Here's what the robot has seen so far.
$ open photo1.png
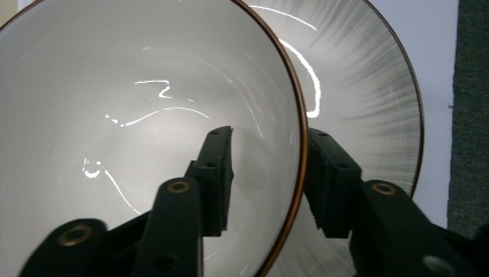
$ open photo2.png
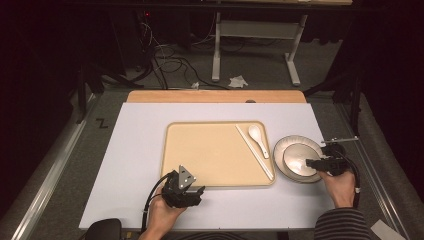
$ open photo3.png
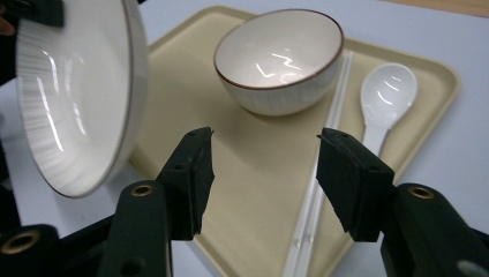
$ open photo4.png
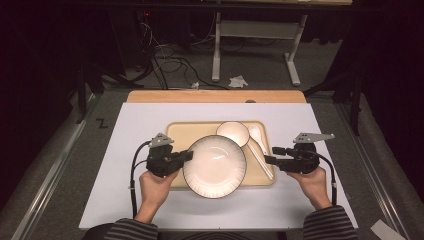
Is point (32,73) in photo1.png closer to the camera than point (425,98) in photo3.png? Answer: yes
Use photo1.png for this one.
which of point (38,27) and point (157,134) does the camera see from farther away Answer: point (157,134)
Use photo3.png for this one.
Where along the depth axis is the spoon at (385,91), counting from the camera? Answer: 0.264 m
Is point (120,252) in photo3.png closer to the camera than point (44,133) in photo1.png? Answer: yes
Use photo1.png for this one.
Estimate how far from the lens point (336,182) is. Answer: 0.074 m
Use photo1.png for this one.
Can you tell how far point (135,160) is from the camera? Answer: 0.177 m
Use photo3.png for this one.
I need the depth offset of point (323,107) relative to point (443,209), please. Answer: 0.229 m
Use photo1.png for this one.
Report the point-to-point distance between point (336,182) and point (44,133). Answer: 0.181 m
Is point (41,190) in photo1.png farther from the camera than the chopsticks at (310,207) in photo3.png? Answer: no
